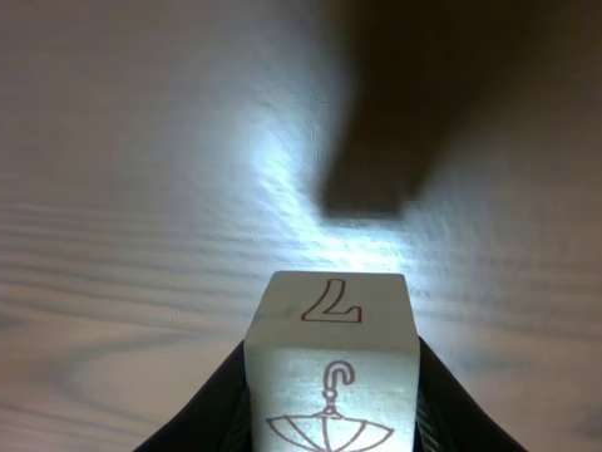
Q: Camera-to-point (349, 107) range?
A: About 10.4 cm from the camera.
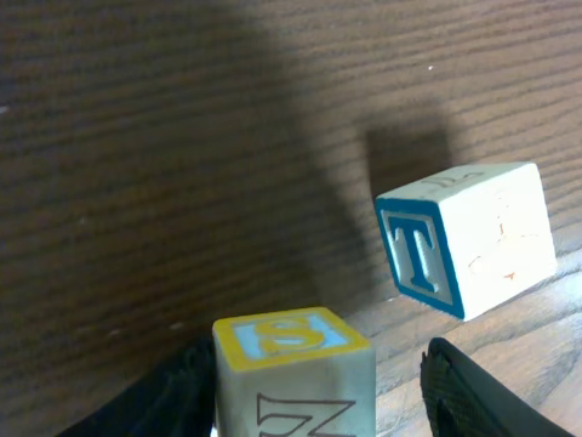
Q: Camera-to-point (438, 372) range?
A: About 8.1 cm from the camera.
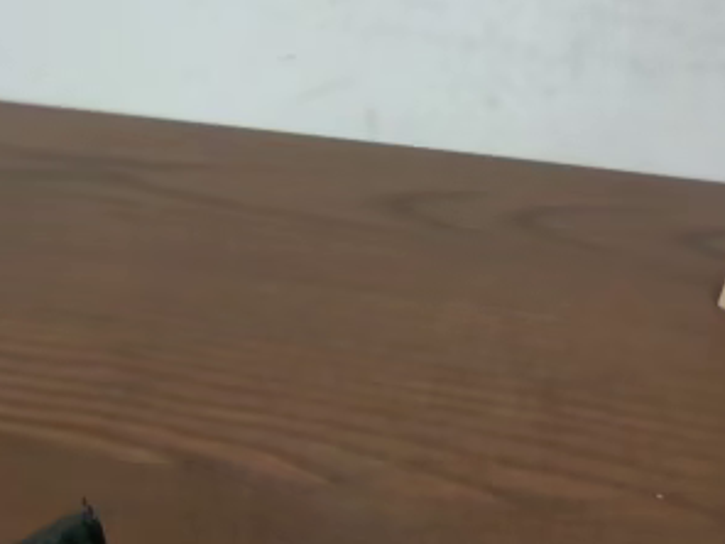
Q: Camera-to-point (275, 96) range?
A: About 61.0 cm from the camera.
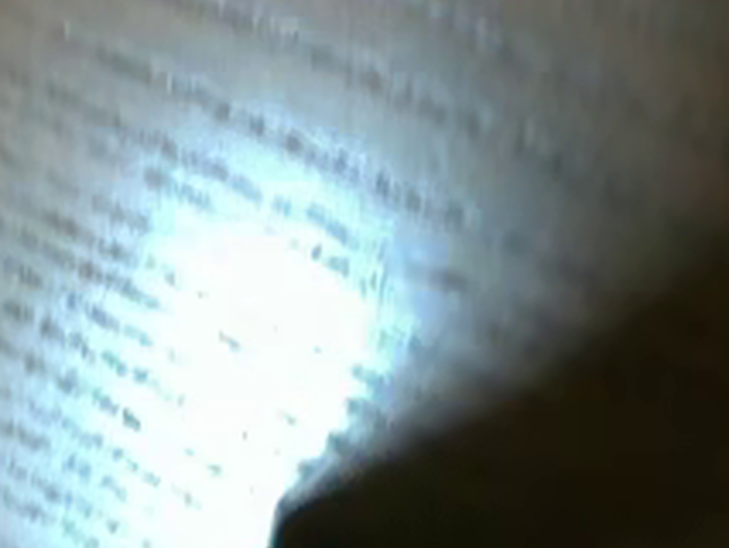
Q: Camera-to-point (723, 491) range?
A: About 8.4 cm from the camera.
